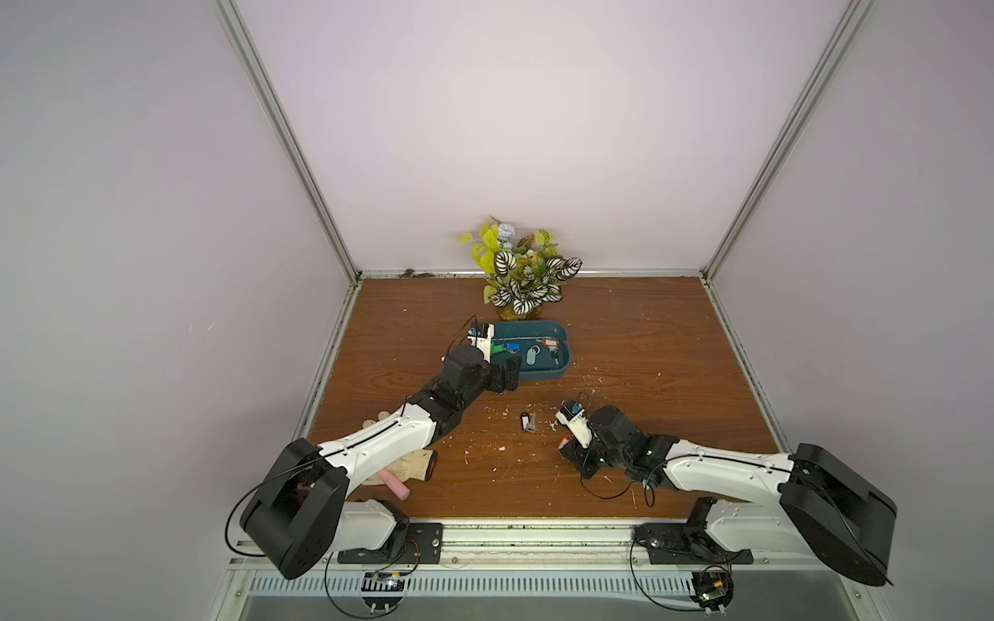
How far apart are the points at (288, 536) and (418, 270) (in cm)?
95.9
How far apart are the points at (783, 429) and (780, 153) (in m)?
0.688
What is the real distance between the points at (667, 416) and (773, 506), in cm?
45.3
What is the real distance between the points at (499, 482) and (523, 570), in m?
0.166
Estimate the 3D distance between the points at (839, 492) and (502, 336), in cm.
75.0
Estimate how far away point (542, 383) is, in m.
0.987
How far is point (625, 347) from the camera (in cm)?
106.2
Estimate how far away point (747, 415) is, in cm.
93.9
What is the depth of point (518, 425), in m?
0.912
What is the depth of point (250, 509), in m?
0.440
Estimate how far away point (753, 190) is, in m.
1.010
